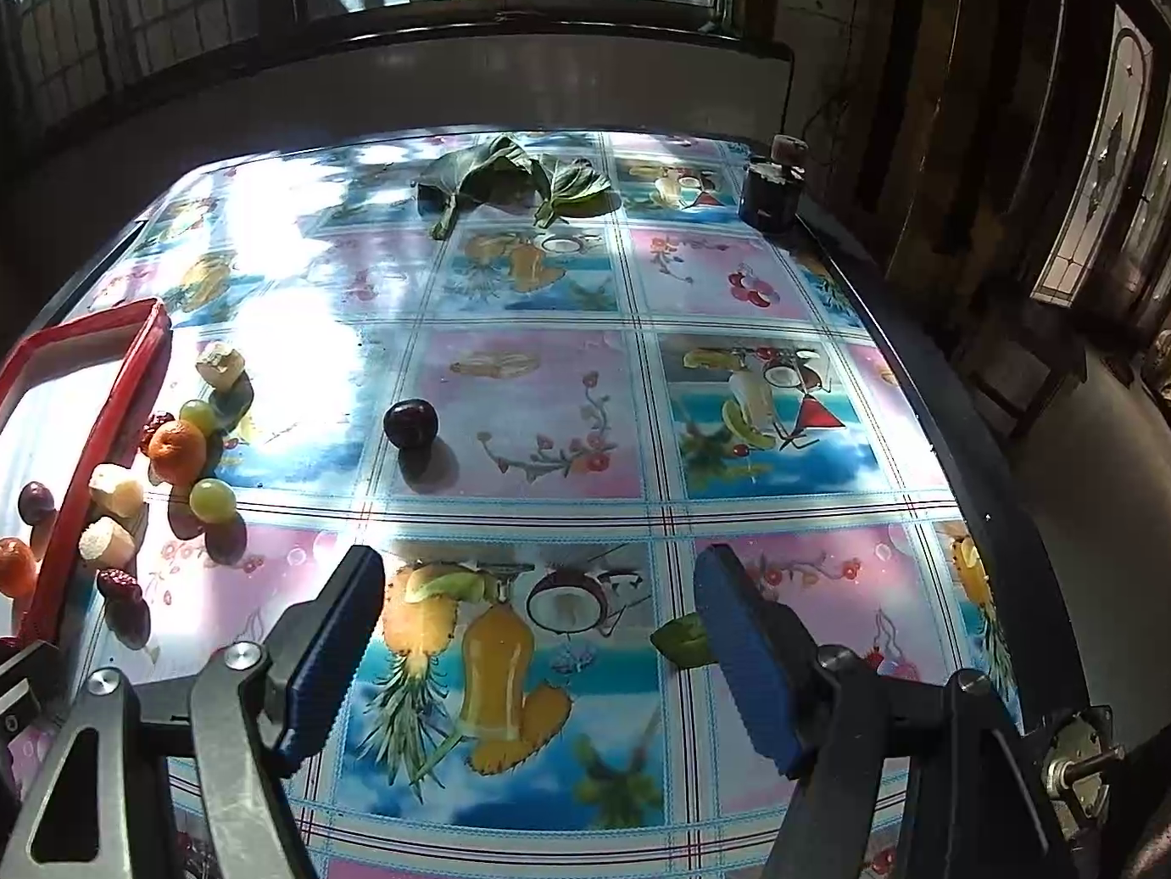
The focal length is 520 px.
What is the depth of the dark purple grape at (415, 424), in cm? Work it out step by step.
True span ≈ 2.8 cm
Endpoints: (383, 424), (437, 424)
Span in pixels = 437 - 383 = 54 px
Distance = focal length · true span / span in pixels = 520 · 2.8 / 54 = 27.0 cm
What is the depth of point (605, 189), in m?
0.462
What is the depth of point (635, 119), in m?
1.188
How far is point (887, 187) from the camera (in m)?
1.053
